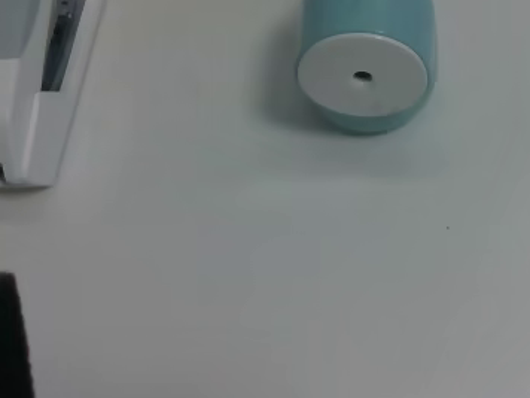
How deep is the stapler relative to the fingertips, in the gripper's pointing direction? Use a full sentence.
To be level with the stapler, the gripper must still advance 28 centimeters.

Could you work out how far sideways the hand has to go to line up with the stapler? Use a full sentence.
The left-right offset of the stapler with respect to the end effector is 16 centimeters to the left.

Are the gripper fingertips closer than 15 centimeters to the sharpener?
no

